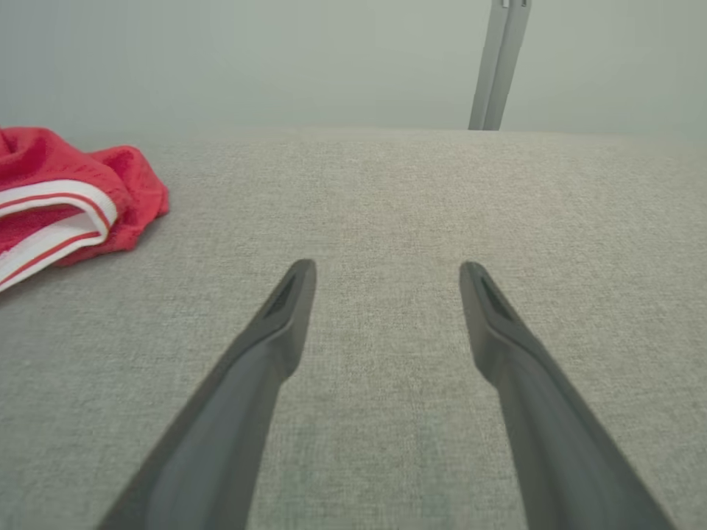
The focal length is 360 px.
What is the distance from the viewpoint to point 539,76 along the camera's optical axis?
0.65 meters

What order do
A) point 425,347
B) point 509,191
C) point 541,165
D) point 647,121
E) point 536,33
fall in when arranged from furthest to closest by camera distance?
point 647,121 → point 536,33 → point 541,165 → point 509,191 → point 425,347

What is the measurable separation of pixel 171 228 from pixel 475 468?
0.22 m

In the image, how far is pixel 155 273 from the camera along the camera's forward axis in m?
0.21

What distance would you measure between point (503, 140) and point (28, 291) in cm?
40.5

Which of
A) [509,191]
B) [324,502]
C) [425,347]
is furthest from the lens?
[509,191]

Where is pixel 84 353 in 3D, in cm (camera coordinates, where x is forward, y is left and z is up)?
(17.5, 12.8, -4.2)

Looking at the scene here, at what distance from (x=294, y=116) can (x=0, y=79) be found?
526 millimetres

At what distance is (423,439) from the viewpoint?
0.15m

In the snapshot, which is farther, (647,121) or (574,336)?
(647,121)

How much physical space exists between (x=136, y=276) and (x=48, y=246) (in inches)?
1.90

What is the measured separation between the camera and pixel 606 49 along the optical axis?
2.003 feet

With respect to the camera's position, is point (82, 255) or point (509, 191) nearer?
point (82, 255)

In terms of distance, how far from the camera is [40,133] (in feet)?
0.69

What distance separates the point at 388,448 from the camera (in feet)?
0.48

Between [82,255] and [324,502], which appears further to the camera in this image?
[82,255]

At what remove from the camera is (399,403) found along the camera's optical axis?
0.514ft

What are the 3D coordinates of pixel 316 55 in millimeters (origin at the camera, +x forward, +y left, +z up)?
(615, 65, 365)

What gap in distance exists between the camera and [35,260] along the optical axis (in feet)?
0.65

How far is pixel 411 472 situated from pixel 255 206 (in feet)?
0.64

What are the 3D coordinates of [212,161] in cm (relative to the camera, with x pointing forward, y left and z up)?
(31.4, 12.2, 9.0)

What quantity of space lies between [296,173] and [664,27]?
76.0 centimetres

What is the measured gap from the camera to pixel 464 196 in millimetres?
268
